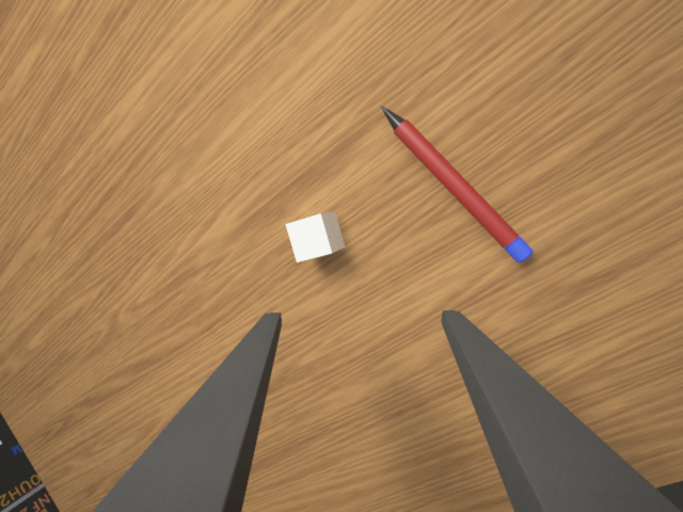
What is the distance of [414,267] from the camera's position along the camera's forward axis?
0.224 meters

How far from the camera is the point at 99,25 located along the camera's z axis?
27.1 cm

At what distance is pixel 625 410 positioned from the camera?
20.0cm

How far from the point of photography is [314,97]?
0.745 ft

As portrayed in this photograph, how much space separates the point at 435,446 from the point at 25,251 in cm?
37.8

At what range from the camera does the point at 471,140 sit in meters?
0.202

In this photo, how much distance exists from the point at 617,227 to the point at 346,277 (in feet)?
0.478

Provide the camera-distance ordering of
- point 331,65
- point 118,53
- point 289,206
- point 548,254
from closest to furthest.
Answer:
point 548,254 → point 331,65 → point 289,206 → point 118,53

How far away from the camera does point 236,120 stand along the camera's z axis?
247mm

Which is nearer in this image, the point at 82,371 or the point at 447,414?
the point at 447,414

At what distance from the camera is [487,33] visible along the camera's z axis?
0.191 metres

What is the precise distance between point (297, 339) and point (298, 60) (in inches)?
6.98

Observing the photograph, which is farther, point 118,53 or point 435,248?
point 118,53

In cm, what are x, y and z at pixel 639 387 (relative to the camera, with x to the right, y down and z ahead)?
(15.4, 6.8, 19.6)

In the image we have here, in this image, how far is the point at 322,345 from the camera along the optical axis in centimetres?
25.4

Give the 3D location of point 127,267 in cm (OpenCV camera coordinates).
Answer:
(-17.0, 0.9, 30.2)

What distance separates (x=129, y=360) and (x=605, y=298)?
1.125 ft
